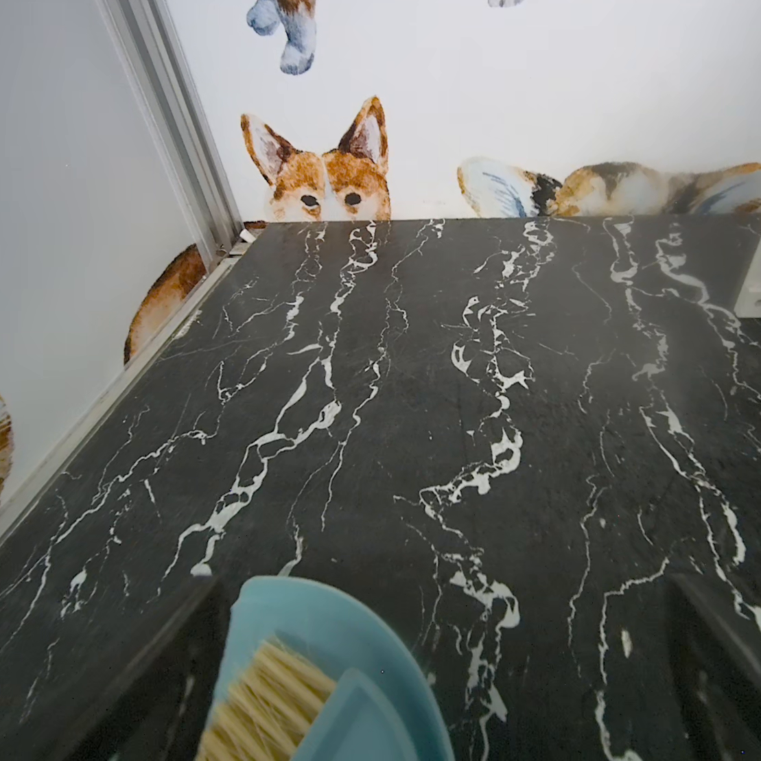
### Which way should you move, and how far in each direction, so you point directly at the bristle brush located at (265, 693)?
6.3 centimeters to the left and 8.9 centimeters down

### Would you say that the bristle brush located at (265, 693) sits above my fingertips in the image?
no

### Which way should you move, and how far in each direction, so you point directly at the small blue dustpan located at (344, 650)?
3.7 centimeters to the left and 8.1 centimeters down

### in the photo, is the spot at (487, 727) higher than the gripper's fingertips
no

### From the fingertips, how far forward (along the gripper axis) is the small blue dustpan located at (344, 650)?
3.9 centimeters

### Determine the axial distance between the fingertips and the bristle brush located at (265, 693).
2.9 centimeters

